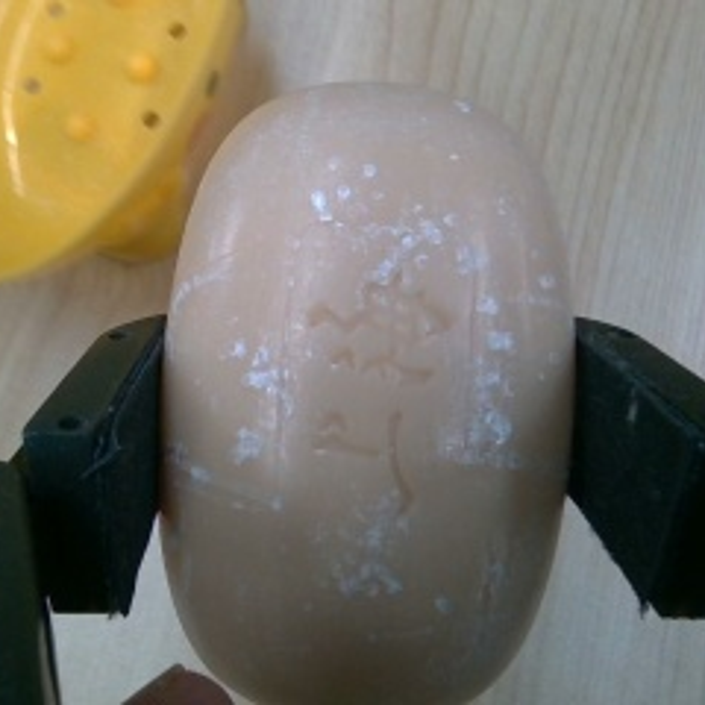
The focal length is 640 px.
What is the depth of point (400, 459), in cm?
7.3
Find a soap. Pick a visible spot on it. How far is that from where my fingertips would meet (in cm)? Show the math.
Where the fingertips would meet: at (353, 364), depth ~ 11.2 cm
Soap: at (365, 380), depth ~ 7.3 cm
Ahead = object depth - fingertip depth = 7.3 - 11.2 = -3.9 cm
Right of the fingertips ~ -0.2 cm
Down from the fingertips ~ 0.1 cm
Straight-line distance = sqrt(ahead**2 + right**2 + down**2) = sqrt((-3.9)**2 + (-0.2)**2 + 0.1**2) = 3.9 cm
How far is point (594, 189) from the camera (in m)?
0.170
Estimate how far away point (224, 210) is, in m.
0.081
